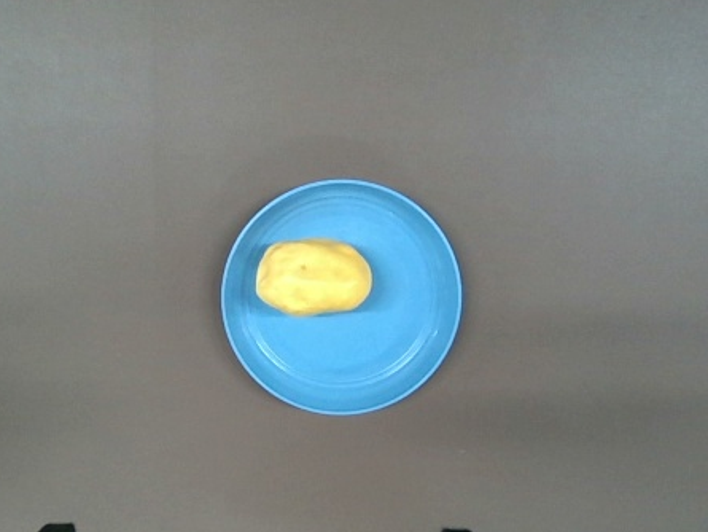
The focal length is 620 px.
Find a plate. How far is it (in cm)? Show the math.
Location: (352, 362)
Opposite edges: (221, 297), (460, 297)
Apparent size = 460 − 221 = 239 px
Real size ≈ 20.0 cm
Distance = focal length × real size / apparent size = 620 × 20.0 / 239 = 51.9 cm
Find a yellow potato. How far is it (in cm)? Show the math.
Location: (306, 277)
Opposite edges: (256, 277), (371, 277)
Apparent size = 371 − 256 = 115 px
Real size ≈ 9.0 cm
Distance = focal length × real size / apparent size = 620 × 9.0 / 115 = 48.5 cm
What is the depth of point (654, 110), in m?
0.494
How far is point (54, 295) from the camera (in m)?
0.542
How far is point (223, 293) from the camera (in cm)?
51.2
